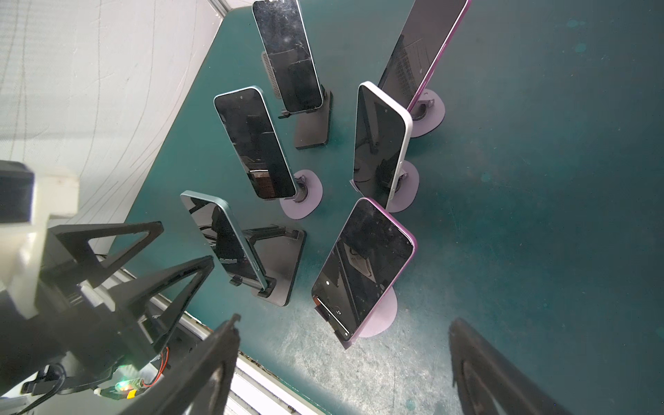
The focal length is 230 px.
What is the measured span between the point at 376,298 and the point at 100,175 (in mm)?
700

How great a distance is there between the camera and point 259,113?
11.31 inches

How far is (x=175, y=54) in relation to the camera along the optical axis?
63.3 centimetres

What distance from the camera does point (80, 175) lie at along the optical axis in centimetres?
51.7

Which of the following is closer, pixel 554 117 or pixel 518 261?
pixel 518 261

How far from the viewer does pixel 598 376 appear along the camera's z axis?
22.6 centimetres

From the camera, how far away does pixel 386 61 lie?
1.429 ft

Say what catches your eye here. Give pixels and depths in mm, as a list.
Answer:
- purple-edged phone (362, 265): 229 mm

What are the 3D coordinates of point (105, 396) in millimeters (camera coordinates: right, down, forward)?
(-399, 307, 387)

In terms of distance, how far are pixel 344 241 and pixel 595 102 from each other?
0.362 meters

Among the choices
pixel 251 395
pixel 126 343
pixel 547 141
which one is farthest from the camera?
pixel 251 395

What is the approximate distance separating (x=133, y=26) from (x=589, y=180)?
911 millimetres

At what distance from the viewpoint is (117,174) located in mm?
571

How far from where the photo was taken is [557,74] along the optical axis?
323mm

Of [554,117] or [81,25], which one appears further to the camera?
[81,25]

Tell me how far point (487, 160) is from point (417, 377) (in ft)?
0.904

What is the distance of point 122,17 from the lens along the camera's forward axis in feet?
1.734

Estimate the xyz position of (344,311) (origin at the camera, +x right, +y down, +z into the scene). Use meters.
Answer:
(0.001, 0.112, 0.250)
